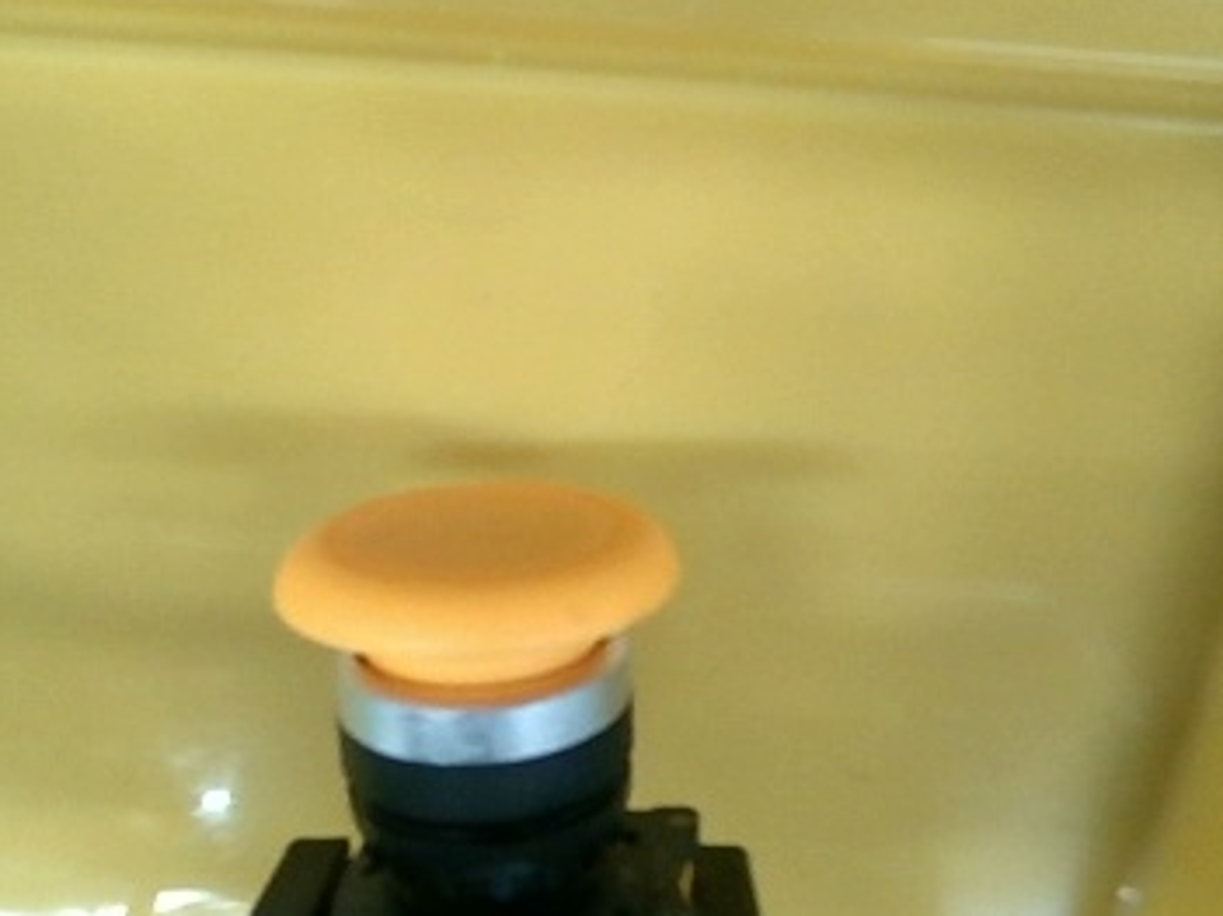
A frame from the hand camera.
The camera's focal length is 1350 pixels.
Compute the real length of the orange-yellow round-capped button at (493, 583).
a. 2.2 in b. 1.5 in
b

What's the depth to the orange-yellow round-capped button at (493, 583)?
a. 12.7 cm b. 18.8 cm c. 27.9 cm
a

